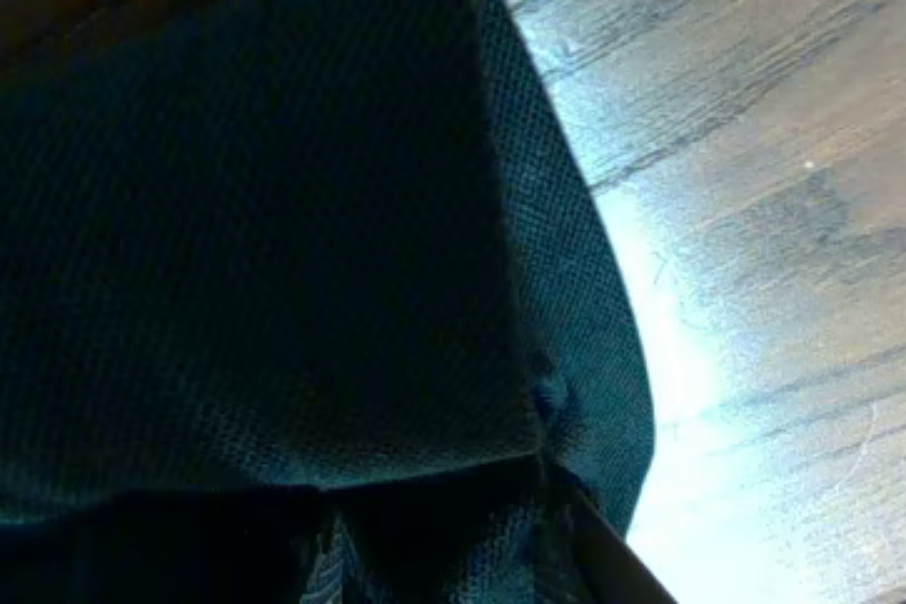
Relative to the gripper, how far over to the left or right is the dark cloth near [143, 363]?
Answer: 26 mm left
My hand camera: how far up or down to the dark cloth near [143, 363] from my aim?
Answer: 31 mm up
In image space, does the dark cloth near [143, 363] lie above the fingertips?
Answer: yes
